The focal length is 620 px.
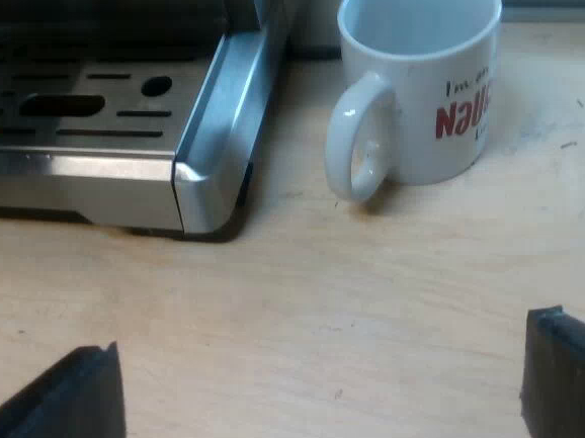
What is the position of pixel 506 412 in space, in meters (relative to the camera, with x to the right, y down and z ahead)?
(0.097, 0.087, 0.278)

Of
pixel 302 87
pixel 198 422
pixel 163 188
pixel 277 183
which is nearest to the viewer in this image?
pixel 198 422

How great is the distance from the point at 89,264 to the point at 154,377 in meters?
0.090

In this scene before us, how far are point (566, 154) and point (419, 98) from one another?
112mm

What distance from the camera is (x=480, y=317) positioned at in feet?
1.010

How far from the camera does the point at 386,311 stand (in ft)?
1.045

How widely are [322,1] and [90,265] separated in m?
0.230

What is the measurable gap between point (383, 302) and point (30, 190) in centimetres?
20.9

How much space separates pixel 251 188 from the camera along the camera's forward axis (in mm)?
386

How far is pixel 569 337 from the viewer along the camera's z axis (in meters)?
0.093

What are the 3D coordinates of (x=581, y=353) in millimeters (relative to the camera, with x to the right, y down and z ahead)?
(42, 19, 88)

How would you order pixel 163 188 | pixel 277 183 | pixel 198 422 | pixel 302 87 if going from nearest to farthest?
1. pixel 198 422
2. pixel 163 188
3. pixel 277 183
4. pixel 302 87

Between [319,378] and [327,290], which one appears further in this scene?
[327,290]

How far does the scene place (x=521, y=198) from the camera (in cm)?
34.8

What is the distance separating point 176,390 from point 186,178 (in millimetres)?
109

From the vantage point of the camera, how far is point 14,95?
1.274 ft

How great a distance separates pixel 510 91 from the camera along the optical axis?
1.318 feet

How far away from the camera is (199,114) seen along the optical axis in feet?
1.147

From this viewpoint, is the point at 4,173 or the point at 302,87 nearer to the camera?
the point at 4,173

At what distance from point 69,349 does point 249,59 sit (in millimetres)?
197

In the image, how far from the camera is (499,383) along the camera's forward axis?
28.6 centimetres

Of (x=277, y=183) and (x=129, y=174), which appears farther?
(x=277, y=183)

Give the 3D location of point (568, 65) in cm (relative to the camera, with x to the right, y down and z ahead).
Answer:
(18.1, -10.1, 40.8)
